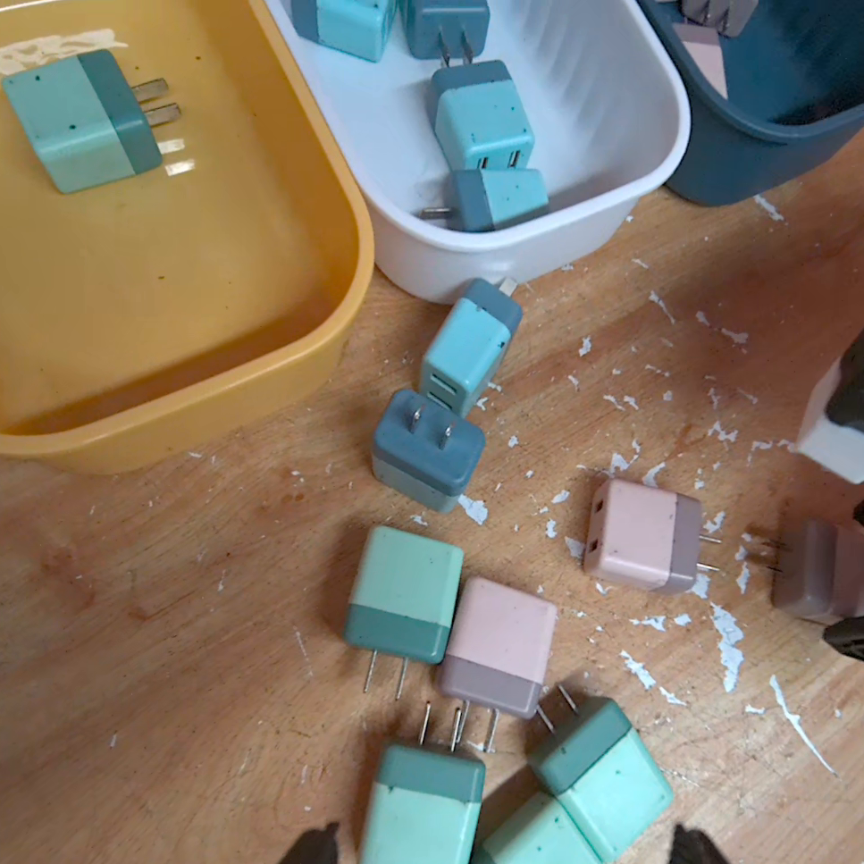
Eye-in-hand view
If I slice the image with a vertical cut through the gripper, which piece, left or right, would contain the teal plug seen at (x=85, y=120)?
left
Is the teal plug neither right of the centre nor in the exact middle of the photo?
yes
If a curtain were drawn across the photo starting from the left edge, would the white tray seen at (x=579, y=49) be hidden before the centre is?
no
